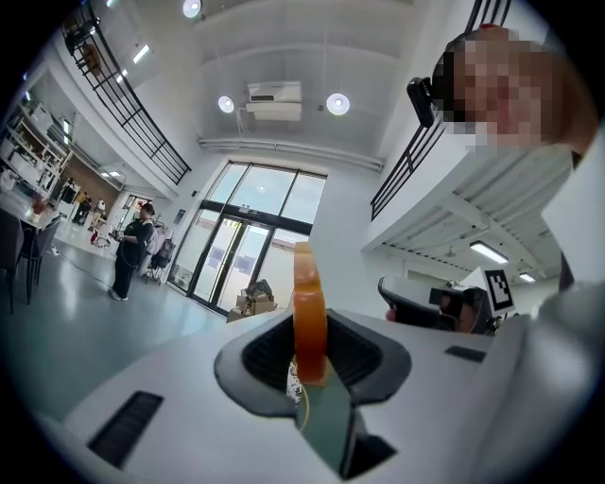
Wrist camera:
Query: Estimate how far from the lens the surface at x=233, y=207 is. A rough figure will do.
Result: 368cm.
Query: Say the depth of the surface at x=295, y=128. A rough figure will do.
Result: 393cm.
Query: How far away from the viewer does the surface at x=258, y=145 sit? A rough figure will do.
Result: 376cm.
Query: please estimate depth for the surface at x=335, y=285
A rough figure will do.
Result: 280cm.
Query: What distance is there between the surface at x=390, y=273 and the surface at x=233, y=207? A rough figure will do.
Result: 429cm.
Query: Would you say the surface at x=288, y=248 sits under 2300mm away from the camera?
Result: No.
